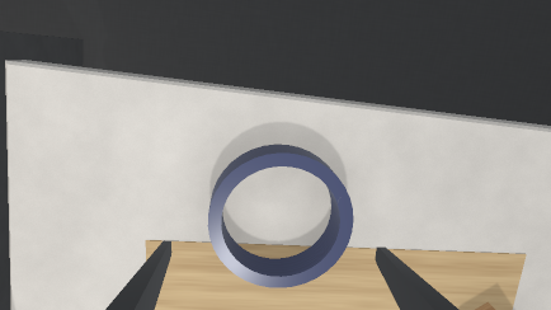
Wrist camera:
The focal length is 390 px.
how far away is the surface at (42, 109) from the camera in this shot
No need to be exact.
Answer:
Roughly 24 centimeters.
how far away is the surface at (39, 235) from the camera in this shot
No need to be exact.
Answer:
Roughly 26 centimeters.
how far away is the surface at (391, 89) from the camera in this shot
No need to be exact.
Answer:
Roughly 111 centimeters.
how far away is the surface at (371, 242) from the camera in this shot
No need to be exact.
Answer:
Roughly 29 centimeters.
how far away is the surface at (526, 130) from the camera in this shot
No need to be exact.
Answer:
Roughly 28 centimeters.
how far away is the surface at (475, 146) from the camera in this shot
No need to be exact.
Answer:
Roughly 28 centimeters.
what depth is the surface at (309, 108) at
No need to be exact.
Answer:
Roughly 26 centimeters.
